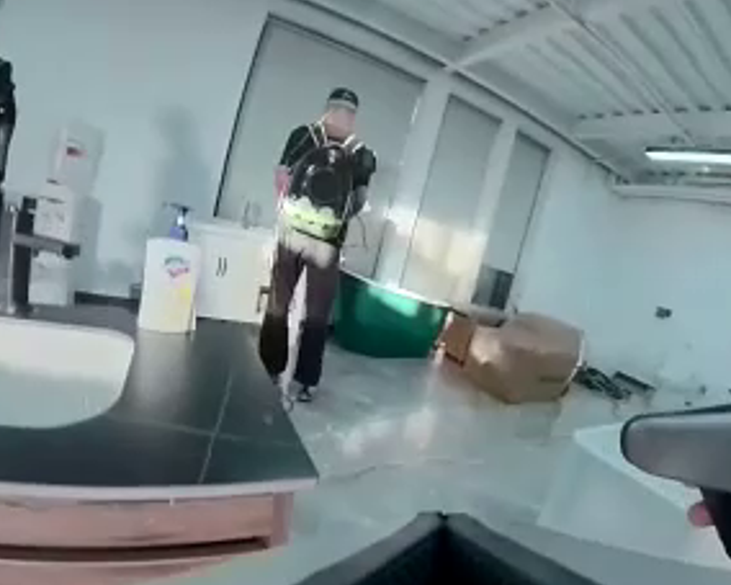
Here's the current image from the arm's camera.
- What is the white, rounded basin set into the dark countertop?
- It is a sink.
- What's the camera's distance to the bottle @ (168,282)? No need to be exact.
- 0.6 meters
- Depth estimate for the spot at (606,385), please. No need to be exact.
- 3.6 meters
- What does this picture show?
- A tilted view of a bright room where a person in dark clothes with gear strapped to their chest stands near a dark countertop with a sink, with a green tub and cardboard boxes behind.
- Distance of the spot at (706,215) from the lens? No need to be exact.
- 3.6 meters
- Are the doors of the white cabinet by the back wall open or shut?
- Shut.
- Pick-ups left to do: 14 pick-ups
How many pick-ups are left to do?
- There are 14 pick-ups left to do.
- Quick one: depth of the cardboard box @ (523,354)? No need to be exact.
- 2.7 meters
